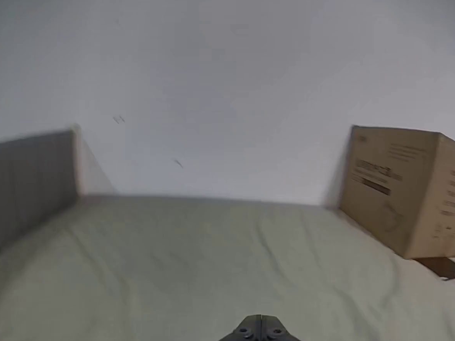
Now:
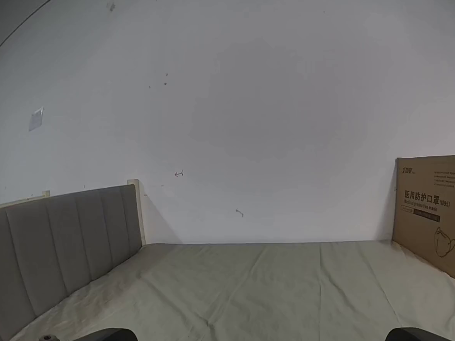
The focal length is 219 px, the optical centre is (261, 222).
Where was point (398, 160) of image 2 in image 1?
[354, 128]
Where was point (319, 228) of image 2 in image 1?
[261, 187]
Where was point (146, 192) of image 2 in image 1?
[85, 139]
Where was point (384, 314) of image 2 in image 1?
[315, 284]
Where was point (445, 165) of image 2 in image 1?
[403, 138]
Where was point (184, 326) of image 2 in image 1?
[98, 282]
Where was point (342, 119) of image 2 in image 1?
[301, 77]
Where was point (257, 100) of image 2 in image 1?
[211, 48]
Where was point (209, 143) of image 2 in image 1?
[154, 90]
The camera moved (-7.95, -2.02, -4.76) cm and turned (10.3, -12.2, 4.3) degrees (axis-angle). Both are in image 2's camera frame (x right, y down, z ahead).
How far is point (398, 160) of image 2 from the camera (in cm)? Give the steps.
In image 1: (354, 128)
Lens distortion: too large to triangulate
Estimated depth ≈ 109.0 cm
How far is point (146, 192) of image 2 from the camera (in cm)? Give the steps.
In image 1: (85, 139)
Lens distortion: too large to triangulate
Estimated depth ≈ 114.3 cm
